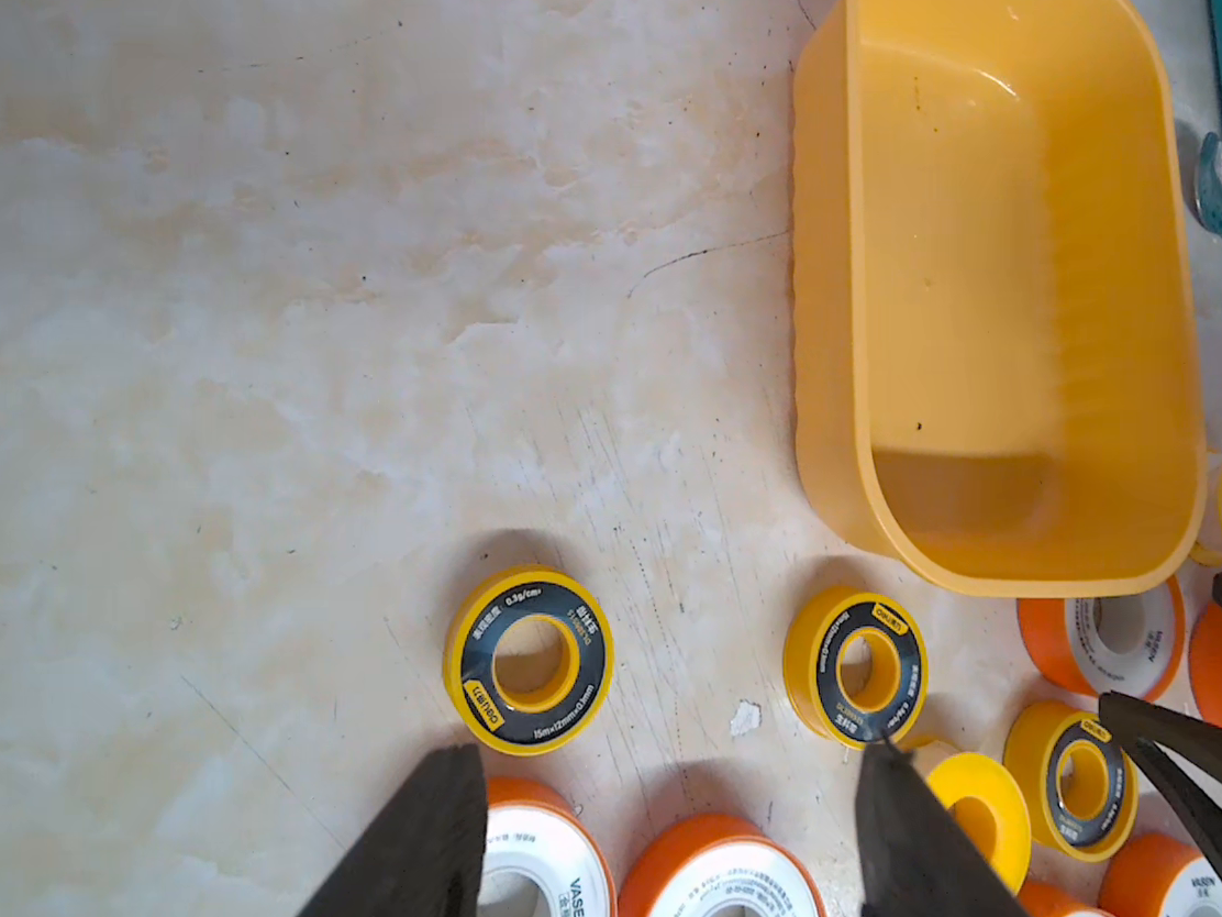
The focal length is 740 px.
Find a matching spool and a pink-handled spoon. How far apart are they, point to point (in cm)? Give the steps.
Matching spool: pixel (531, 715), depth: about 23.6 cm
Pink-handled spoon: pixel (1212, 169), depth: about 39.8 cm
Offset across the image: about 39.9 cm
Depth offset = 39.8 - 23.6 = 16.2 cm
Straight-line distance = sqrt(offset across the image^2 + depth offset^2) = sqrt(39.9^2 + 16.2^2) = 43.1 cm
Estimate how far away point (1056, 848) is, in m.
0.296
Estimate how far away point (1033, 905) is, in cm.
29.3
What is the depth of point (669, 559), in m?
0.277
